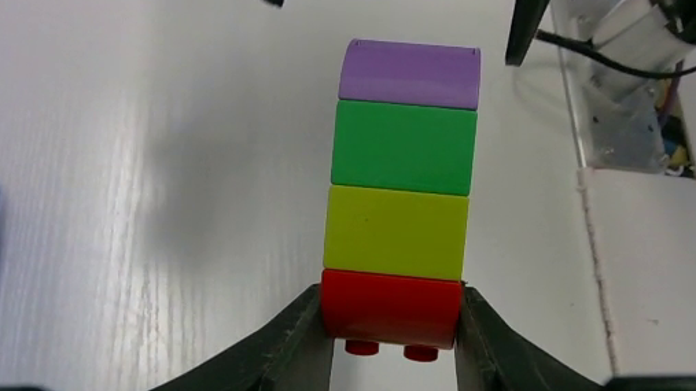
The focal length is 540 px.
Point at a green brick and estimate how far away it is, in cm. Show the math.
Location: (389, 146)
Endpoints: (334, 141), (473, 153)
Span in pixels = √((473 − 334)² + (153 − 141)²) = 140 px
Actual span ≈ 3.1 cm
Depth = focal length × actual span / span in pixels = 540 × 3.1 / 140 = 12.0 cm
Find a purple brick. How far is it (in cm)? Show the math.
Location: (394, 73)
Endpoints: (342, 69), (477, 79)
Span in pixels = √((477 − 342)² + (79 − 69)²) = 135 px
Actual span ≈ 3.1 cm
Depth = focal length × actual span / span in pixels = 540 × 3.1 / 135 = 12.4 cm
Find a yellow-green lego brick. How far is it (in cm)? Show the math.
Location: (394, 232)
Endpoints: (327, 226), (464, 239)
Span in pixels = √((464 − 327)² + (239 − 226)²) = 138 px
Actual span ≈ 3.1 cm
Depth = focal length × actual span / span in pixels = 540 × 3.1 / 138 = 12.1 cm
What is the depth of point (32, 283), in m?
0.256
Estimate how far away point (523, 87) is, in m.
0.422
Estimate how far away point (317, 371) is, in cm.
12.3
